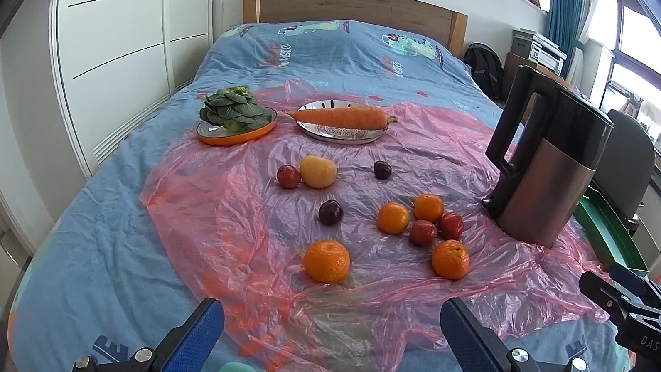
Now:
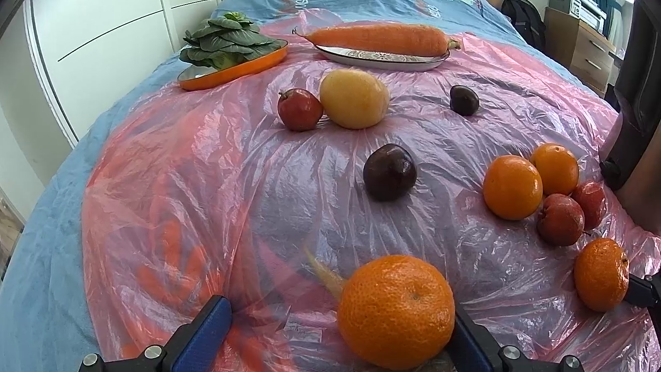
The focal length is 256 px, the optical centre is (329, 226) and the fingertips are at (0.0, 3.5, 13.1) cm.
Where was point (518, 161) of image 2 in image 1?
[395, 206]
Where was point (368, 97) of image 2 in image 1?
[325, 172]
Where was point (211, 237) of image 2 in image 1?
[250, 235]
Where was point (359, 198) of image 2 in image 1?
[315, 223]
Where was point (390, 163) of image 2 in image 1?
[330, 208]
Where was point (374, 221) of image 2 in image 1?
[321, 233]
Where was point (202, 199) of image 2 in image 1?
[244, 219]
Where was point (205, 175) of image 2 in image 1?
[245, 208]
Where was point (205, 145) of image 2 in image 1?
[242, 194]
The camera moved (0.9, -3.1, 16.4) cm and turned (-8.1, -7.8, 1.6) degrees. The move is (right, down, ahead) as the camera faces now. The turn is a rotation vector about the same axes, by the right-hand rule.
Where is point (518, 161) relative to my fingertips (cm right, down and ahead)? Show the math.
Match in image 1: (395, 206)
Lens distortion: too large to triangulate
Depth ≈ 11.2 cm
Right of the camera ≈ 10.6 cm
Down from the camera ≈ -3.6 cm
Offset = (right, down, depth) - fingertips = (10.6, -3.6, 11.2) - (0.0, 3.5, 13.1) = (10.6, -7.1, -1.9) cm
Would the fingertips close on that exact spot? no
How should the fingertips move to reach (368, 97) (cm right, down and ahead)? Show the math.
Match in image 1: (325, 172)
Lens distortion: too large to triangulate
Depth ≈ 16.0 cm
Right of the camera ≈ 2.7 cm
Down from the camera ≈ -9.0 cm
Offset = (right, down, depth) - fingertips = (2.7, -9.0, 16.0) - (0.0, 3.5, 13.1) = (2.7, -12.5, 2.9) cm
Would the fingertips close on that exact spot? no
